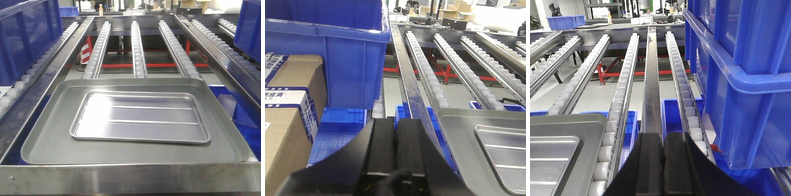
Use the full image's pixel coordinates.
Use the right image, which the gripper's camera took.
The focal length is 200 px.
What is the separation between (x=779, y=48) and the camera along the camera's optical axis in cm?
20.9

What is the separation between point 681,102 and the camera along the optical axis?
1.711 feet

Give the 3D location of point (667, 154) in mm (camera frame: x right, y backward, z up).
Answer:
(3, -90, -28)

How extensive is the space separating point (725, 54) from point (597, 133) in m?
0.274

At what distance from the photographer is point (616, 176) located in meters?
0.076

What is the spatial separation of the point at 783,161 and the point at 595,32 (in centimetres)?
104.6

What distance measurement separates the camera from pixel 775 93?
0.234 metres

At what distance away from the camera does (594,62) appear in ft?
2.579

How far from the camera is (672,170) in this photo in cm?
8.0

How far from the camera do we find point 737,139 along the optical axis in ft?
0.925

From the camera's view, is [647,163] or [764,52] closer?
[647,163]

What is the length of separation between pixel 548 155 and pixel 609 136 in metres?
0.106

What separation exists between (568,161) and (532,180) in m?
0.057

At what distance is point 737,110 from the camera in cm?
26.0

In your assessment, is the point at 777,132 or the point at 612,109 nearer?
the point at 777,132

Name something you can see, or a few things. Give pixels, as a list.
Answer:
- grey floor [586,96]

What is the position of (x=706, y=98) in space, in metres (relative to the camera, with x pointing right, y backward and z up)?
(0.091, -0.395, -0.015)

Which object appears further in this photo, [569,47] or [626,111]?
[569,47]
